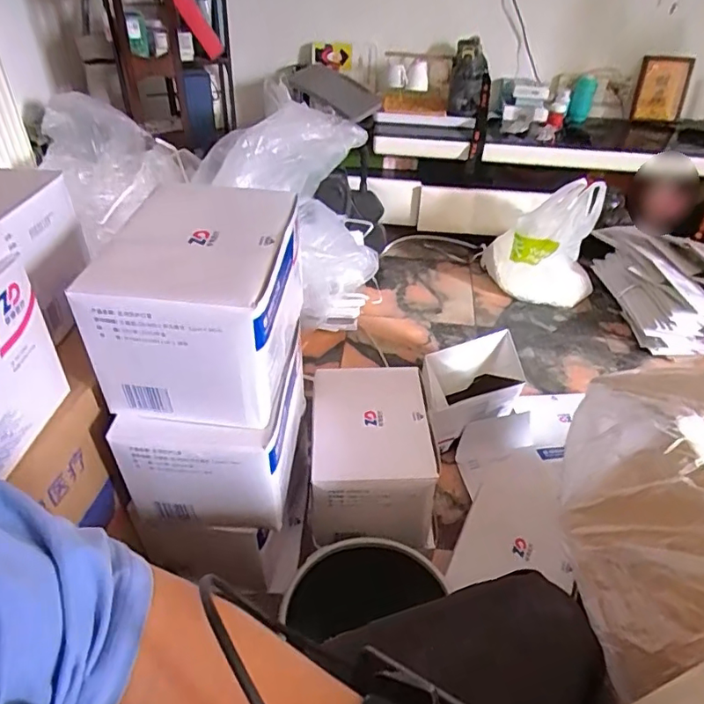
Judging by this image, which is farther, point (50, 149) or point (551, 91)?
point (551, 91)

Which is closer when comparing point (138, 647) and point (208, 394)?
point (138, 647)

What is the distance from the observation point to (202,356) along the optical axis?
56.4 cm

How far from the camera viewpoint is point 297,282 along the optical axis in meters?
0.713

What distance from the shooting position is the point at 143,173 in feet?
5.033

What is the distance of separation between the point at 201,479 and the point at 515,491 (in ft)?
1.904

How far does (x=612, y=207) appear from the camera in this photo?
75.44 inches

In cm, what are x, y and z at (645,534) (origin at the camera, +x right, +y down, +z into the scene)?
(31.8, 19.8, 58.2)

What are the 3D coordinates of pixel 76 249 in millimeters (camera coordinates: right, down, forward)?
(-334, -124, 649)

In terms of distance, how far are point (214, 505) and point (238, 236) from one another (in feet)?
1.092

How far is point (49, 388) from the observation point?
582 mm

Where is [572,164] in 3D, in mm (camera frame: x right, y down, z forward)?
(768, -654, 1868)

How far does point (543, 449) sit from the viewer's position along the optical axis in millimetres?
1244

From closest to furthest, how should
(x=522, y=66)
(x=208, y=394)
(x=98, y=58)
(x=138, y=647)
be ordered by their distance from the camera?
(x=138, y=647)
(x=208, y=394)
(x=98, y=58)
(x=522, y=66)

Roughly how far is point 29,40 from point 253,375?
1.596 metres

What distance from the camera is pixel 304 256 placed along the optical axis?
1.392 meters

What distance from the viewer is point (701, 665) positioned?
0.479 meters

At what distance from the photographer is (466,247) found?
198.9 centimetres

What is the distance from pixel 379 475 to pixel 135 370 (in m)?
0.381

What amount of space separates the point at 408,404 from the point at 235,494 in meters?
0.352

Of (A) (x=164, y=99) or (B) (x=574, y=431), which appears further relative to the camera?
(A) (x=164, y=99)

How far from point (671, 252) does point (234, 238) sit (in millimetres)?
1582

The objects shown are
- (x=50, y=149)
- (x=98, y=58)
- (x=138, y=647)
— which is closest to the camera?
(x=138, y=647)
